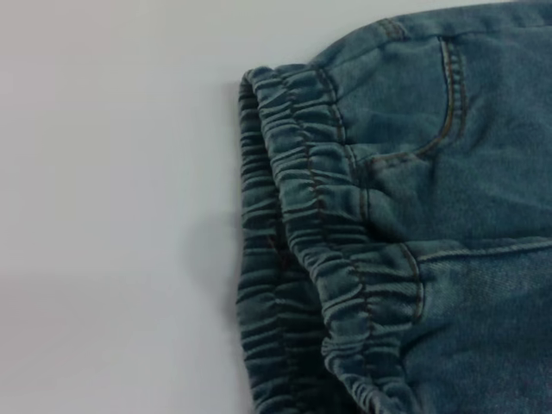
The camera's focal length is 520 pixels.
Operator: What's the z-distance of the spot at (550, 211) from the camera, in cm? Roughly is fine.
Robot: Approx. 26 centimeters
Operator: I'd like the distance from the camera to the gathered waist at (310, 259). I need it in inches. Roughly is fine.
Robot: Approx. 9 inches
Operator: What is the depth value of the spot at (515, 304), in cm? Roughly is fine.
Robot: Approx. 24 centimeters
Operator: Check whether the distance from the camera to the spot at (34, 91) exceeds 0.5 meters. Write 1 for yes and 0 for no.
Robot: 0
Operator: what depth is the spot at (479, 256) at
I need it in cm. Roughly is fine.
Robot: Approx. 24 centimeters
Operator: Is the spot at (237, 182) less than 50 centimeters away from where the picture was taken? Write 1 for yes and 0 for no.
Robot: 1
